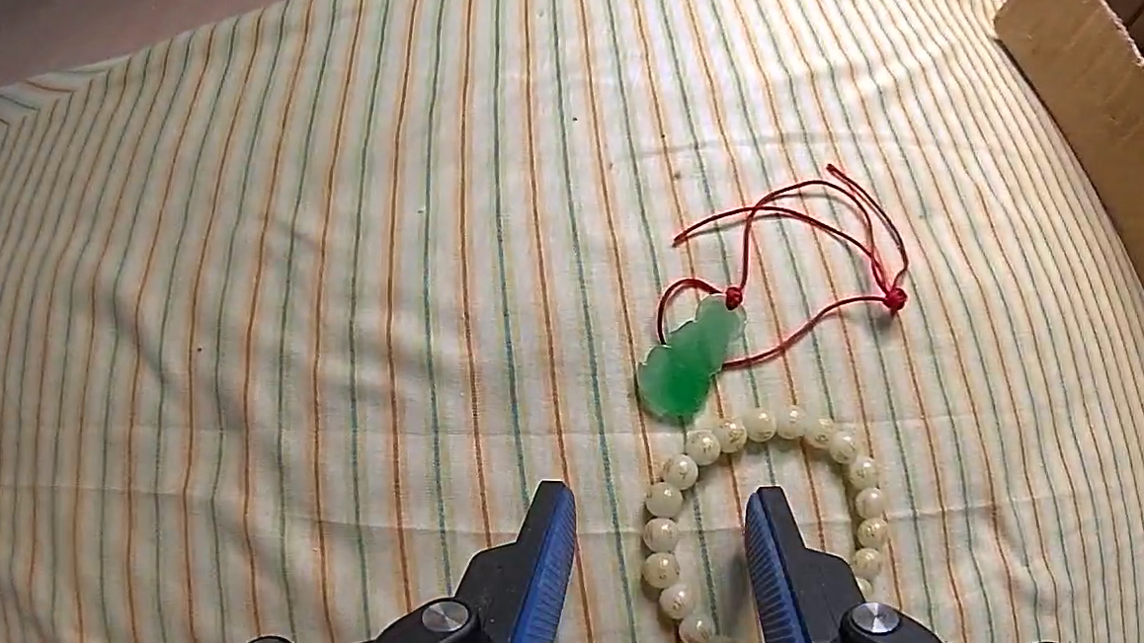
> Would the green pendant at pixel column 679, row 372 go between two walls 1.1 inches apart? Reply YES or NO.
YES
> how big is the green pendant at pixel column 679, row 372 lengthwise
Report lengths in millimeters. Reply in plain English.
At its longest, the green pendant at pixel column 679, row 372 measures roughly 33 millimeters.
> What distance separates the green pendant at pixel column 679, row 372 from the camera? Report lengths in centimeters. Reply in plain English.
In camera coordinates, the green pendant at pixel column 679, row 372 has a depth of 14.2 centimeters.
